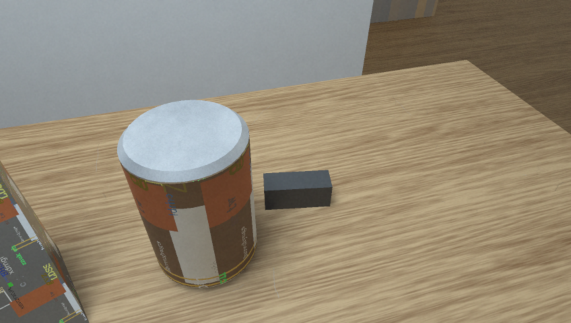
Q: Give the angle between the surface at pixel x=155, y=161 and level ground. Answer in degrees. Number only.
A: 0
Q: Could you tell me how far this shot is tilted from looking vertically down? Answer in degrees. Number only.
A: 48
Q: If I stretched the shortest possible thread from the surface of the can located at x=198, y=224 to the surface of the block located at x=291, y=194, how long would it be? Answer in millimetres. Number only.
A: 18
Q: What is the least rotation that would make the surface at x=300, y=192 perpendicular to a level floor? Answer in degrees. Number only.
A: 2
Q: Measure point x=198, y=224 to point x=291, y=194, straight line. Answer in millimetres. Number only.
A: 107
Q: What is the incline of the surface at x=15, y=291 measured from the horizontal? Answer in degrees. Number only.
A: 68
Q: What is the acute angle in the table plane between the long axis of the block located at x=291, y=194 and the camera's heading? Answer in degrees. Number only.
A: 85
